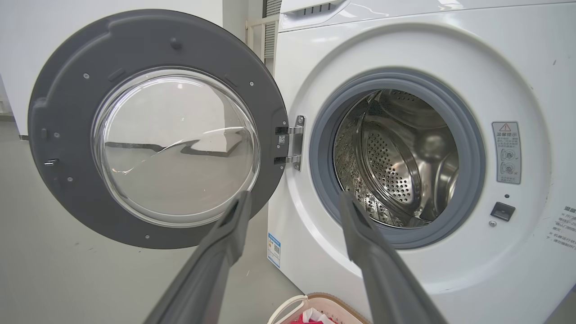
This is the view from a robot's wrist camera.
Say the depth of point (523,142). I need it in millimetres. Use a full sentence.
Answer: Seen from the camera, point (523,142) lies at a depth of 255 mm.
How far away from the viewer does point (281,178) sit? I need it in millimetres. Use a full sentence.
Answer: The distance between the lens and point (281,178) is 603 mm.
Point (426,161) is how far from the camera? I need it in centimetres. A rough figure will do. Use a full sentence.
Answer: Point (426,161) sits 66 cm from the camera.
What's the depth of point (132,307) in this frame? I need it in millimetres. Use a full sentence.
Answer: In camera coordinates, point (132,307) has a depth of 573 mm.
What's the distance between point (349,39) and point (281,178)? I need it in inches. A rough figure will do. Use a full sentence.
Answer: Point (281,178) lies at a distance from point (349,39) of about 14 in.
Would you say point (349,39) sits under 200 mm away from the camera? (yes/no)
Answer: no
